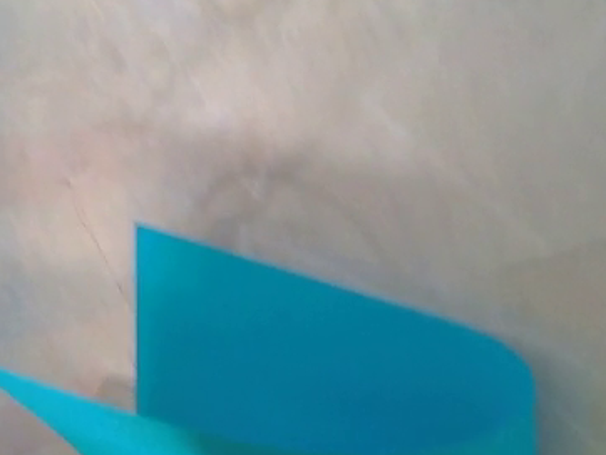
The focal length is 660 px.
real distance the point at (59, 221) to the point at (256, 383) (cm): 7
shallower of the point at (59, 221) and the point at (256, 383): point at (256, 383)
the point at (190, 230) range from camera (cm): 13
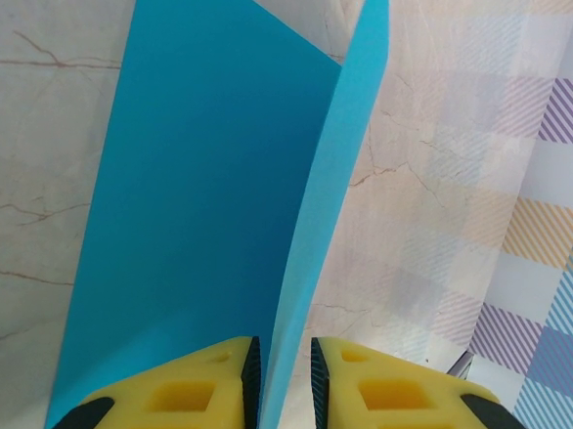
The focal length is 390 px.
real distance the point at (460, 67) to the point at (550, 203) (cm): 43
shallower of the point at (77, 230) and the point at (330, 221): point at (77, 230)
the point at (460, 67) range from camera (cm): 22
